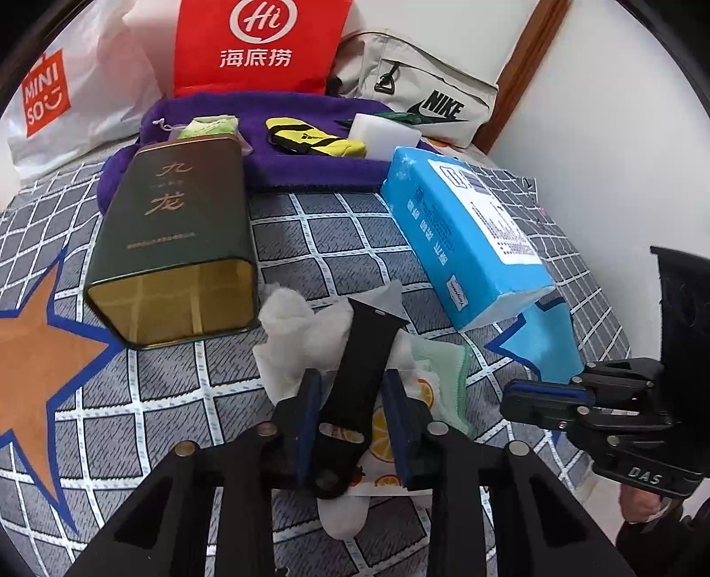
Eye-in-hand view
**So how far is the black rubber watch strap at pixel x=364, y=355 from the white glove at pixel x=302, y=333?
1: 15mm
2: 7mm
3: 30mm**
3

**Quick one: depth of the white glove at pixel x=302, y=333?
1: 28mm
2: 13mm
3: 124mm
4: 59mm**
3

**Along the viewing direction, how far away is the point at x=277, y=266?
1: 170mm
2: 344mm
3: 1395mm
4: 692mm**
1

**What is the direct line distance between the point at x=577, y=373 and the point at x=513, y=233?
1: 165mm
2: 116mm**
1

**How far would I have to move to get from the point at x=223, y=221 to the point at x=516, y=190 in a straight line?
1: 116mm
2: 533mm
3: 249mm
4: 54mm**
2

